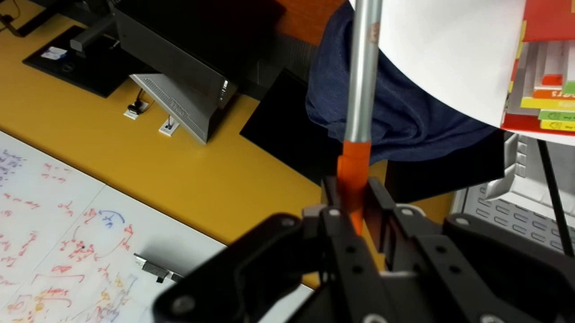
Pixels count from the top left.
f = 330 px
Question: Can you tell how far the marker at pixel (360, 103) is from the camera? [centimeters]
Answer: 14.6 centimeters

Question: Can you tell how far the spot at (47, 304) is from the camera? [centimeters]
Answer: 128.7 centimeters

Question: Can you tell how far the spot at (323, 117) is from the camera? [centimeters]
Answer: 75.1 centimeters

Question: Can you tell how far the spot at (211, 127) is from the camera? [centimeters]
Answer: 168.6 centimeters

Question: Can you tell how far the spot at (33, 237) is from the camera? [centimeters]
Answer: 138.8 centimeters

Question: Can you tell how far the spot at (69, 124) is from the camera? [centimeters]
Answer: 164.9 centimeters

